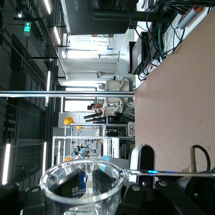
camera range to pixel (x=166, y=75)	77cm.
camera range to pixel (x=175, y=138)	67cm.
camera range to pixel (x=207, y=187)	19cm.
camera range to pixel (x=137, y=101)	124cm.
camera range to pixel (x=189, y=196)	19cm.
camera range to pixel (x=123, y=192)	12cm.
